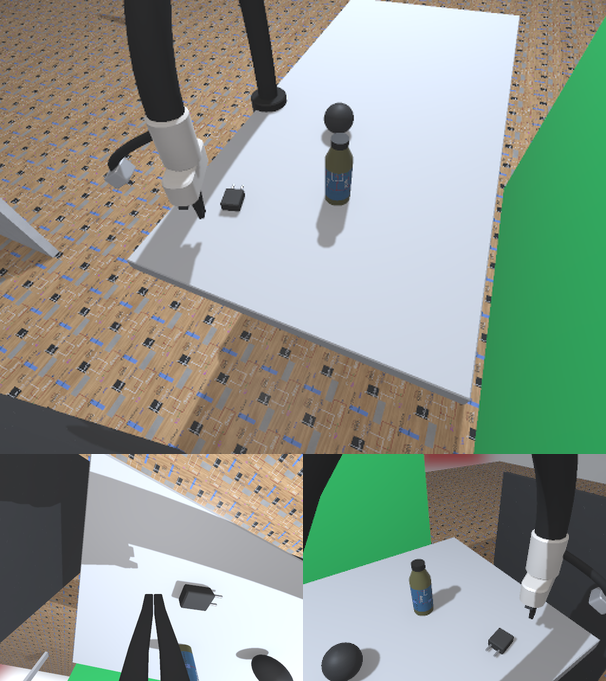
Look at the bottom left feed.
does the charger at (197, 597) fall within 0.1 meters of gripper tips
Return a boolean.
True
